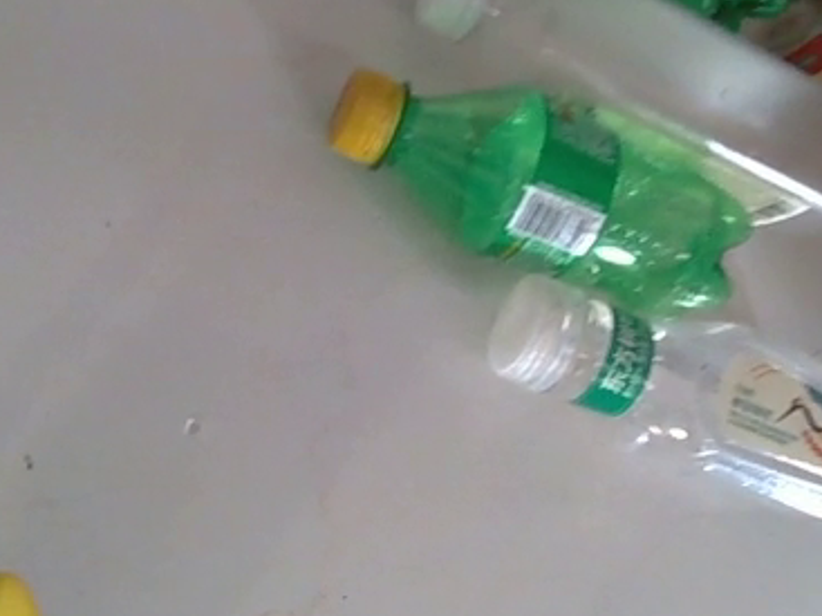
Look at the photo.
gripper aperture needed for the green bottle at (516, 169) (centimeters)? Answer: Approx. 6.0cm
